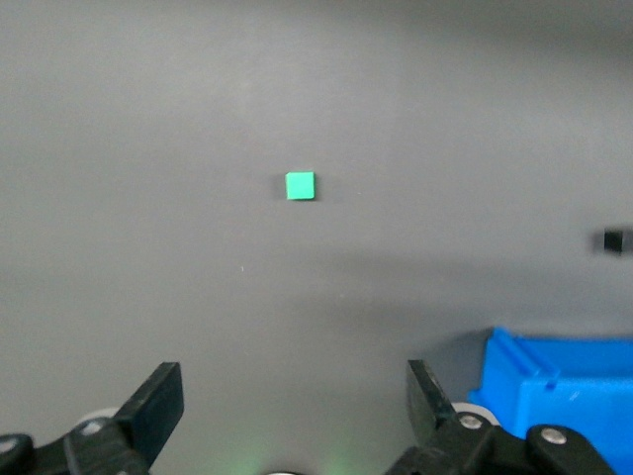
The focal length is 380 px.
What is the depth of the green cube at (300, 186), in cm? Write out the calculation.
Actual size: about 3.9 cm
Edge pixels: (300, 171), (300, 199)
Size in the image = 199 - 171 = 28 px
Distance from the camera = focal length * actual size / size in the image = 380 * 3.9 / 28 = 52.9 cm
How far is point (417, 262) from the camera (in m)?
0.586
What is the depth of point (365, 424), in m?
0.653
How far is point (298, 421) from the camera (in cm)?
65.4
